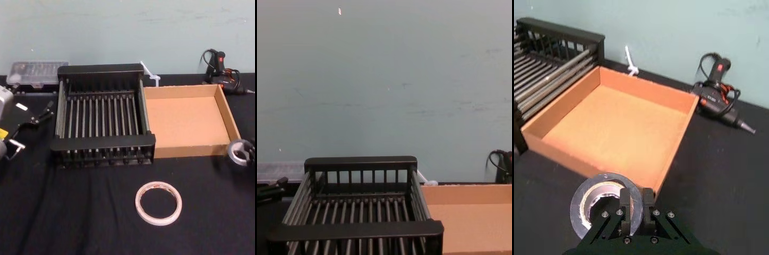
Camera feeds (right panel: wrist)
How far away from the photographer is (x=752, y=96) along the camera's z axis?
1.411ft

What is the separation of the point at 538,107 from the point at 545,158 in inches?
2.94

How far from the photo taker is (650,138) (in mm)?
330

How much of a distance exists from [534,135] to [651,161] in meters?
0.173

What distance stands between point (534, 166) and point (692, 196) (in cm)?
21.4

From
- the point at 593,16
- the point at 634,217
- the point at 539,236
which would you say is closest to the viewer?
the point at 634,217

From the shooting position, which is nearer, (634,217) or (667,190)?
(634,217)

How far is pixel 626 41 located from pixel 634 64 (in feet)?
0.177

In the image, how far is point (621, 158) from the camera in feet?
0.975

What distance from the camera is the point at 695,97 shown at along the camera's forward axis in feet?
1.158

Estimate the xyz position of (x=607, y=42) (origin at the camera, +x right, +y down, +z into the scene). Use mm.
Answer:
(-81, -202, 492)

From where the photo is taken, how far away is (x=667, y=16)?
0.400 metres

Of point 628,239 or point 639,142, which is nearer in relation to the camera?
point 628,239

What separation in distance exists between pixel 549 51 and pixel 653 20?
24.0 centimetres

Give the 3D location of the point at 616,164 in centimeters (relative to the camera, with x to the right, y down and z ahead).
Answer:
(-3.5, 5.2, 28.9)

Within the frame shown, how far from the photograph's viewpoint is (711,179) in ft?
0.939

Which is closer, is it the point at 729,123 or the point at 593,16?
the point at 729,123

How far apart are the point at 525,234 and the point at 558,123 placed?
0.172m

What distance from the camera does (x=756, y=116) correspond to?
1.284 ft

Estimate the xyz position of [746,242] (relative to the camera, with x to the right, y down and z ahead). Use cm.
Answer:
(11.4, 12.5, 23.2)

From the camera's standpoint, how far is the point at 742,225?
245 millimetres

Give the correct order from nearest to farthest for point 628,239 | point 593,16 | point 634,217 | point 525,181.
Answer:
point 628,239 < point 634,217 < point 525,181 < point 593,16

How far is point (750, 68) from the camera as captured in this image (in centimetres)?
39.9
